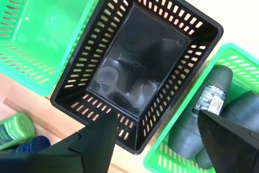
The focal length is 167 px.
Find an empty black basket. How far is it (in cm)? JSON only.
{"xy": [136, 71], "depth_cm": 21.4}
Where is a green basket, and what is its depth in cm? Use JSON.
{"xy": [233, 76], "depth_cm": 20.5}
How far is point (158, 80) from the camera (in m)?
0.214
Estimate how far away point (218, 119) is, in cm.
8.8
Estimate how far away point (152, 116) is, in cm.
19.5
